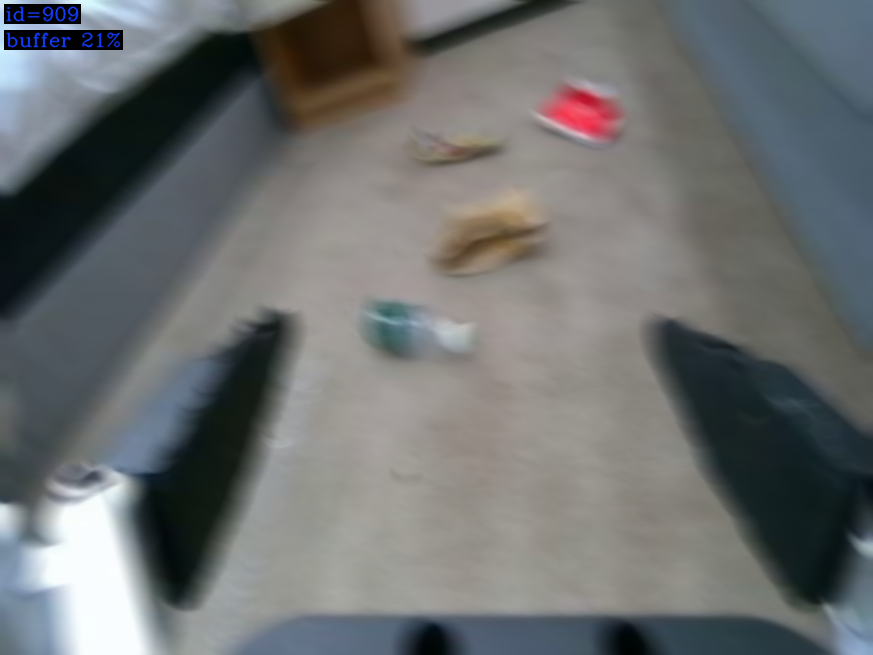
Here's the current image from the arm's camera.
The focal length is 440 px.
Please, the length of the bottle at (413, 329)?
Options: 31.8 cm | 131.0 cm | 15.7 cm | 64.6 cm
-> 15.7 cm
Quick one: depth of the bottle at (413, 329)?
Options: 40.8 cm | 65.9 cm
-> 65.9 cm
